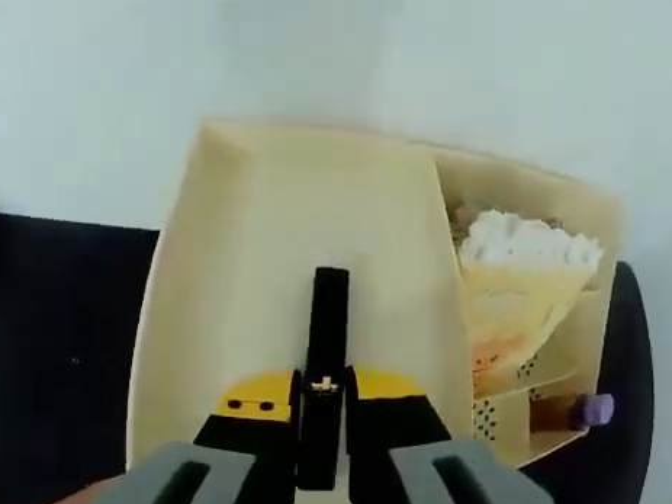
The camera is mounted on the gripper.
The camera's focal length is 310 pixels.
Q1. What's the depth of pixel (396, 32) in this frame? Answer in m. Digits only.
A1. 0.185

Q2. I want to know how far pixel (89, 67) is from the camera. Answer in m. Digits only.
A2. 0.180

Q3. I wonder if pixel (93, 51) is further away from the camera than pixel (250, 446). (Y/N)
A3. Y.

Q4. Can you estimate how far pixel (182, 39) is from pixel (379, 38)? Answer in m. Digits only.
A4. 0.158

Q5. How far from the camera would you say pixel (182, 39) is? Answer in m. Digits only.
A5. 0.181

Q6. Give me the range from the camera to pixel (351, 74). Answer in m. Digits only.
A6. 0.211

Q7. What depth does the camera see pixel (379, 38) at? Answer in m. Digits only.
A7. 0.190

